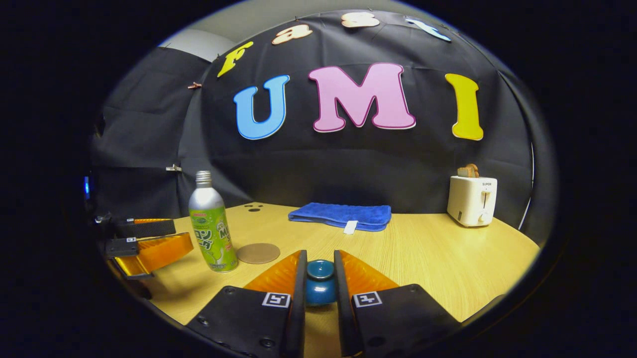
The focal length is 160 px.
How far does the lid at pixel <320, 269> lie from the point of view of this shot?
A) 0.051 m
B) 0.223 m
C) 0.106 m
C
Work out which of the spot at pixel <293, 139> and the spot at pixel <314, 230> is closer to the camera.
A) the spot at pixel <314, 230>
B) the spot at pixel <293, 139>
A
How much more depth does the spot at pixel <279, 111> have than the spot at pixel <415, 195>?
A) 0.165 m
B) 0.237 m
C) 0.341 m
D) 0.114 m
D
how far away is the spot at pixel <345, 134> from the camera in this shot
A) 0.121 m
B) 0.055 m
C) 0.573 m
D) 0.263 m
C
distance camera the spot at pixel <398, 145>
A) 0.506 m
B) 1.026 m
A
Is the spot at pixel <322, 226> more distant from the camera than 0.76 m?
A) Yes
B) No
B
